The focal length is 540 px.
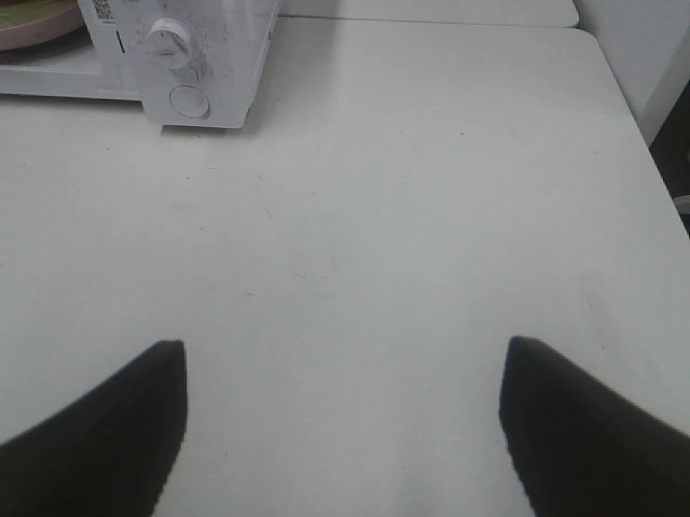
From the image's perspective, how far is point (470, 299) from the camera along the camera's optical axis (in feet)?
1.378

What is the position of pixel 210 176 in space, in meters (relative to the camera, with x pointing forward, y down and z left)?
(0.504, -0.058, 0.125)

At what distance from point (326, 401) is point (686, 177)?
1338mm

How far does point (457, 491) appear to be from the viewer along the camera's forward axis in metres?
0.331

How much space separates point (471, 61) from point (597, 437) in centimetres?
61.2

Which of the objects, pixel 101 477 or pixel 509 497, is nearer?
pixel 101 477

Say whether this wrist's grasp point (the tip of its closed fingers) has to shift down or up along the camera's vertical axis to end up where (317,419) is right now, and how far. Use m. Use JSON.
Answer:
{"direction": "down", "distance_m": 0.089}

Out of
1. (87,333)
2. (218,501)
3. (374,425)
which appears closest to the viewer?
(218,501)

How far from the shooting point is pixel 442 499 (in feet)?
1.077

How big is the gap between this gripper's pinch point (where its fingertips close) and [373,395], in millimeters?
261

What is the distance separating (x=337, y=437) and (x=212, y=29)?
33.1 centimetres

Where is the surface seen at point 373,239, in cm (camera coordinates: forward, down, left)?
(45.7, 0.1, -2.5)

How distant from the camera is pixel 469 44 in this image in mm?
660

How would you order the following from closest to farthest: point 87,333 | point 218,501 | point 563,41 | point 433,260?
1. point 218,501
2. point 87,333
3. point 433,260
4. point 563,41

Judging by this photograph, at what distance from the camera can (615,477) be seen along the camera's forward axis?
78 mm

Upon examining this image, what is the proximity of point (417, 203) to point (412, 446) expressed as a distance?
0.217 m

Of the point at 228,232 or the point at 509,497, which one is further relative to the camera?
the point at 228,232

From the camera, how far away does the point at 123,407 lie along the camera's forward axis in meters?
0.088

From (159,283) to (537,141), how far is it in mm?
385

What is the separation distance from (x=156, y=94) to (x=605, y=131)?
445mm

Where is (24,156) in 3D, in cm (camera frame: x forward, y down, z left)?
(51.9, -7.8, 30.6)

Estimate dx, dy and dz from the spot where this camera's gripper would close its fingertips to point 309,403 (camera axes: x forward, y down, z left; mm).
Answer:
(245, 81, 24)

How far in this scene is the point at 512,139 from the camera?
547 mm

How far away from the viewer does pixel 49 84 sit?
503 millimetres

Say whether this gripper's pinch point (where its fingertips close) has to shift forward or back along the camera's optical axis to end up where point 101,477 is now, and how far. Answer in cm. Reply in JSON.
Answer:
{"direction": "back", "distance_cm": 4.0}

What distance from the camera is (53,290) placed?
1.382 feet

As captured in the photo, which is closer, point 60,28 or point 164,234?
point 164,234
